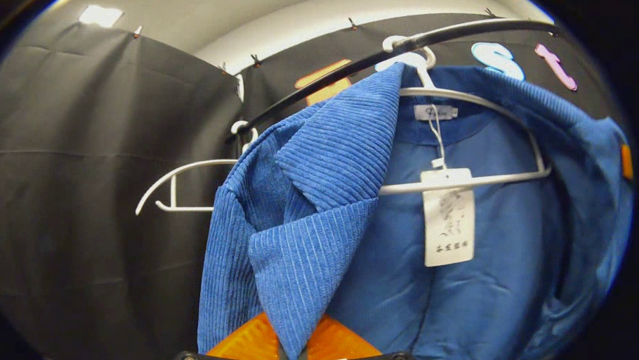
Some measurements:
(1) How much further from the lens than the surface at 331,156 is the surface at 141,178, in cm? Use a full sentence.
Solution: Relative to the camera, the surface at 141,178 is deeper than the surface at 331,156 by 34.6 cm.
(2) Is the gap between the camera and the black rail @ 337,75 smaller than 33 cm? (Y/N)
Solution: Y
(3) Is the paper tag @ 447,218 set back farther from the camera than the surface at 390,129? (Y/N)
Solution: Y
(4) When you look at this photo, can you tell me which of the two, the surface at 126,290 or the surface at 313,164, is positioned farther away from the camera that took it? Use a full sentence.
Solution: Of the surface at 126,290 and the surface at 313,164, the camera is farther from the surface at 126,290.
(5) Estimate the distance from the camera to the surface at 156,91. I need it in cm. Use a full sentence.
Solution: The surface at 156,91 lies at roughly 55.9 cm from the camera.
